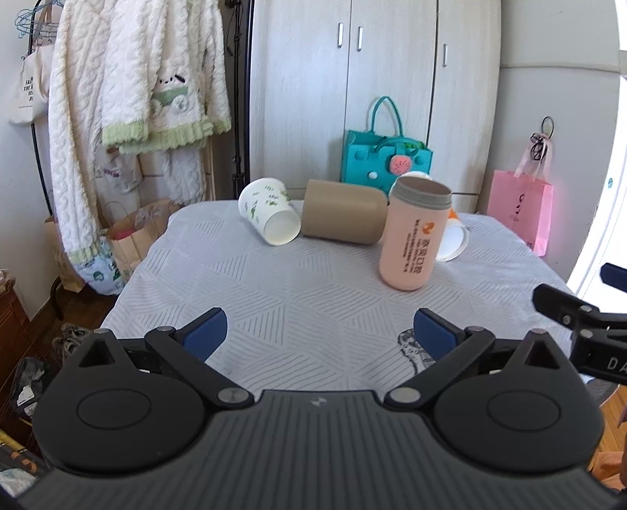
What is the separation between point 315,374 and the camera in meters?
0.20

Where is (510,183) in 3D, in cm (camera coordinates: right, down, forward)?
(71.8, -22.2, 90.2)

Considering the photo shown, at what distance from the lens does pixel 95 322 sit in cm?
92.5

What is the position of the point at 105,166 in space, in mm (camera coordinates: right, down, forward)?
(-873, -315, 947)

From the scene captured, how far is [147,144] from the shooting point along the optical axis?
0.61 m

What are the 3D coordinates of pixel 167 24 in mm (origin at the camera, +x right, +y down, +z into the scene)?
(-366, -535, 496)

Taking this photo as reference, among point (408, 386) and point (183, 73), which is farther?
point (183, 73)

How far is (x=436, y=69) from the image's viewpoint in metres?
0.92

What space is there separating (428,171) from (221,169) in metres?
0.84

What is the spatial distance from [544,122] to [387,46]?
64.4 cm

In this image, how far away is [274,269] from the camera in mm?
323

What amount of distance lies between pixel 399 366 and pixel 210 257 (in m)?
0.24

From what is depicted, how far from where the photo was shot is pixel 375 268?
33.5cm

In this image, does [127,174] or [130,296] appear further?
[127,174]

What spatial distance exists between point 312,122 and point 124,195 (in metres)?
0.88

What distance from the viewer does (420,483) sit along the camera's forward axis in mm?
33

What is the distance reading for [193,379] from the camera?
63mm

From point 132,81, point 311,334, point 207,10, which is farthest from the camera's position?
point 207,10

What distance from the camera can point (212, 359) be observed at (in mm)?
208

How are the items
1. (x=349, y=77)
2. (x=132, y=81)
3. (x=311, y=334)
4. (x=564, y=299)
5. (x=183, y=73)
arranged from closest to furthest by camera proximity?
(x=564, y=299)
(x=311, y=334)
(x=132, y=81)
(x=183, y=73)
(x=349, y=77)

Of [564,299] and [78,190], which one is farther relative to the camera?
[78,190]

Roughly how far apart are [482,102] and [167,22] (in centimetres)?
118.2

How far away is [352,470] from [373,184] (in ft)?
3.06
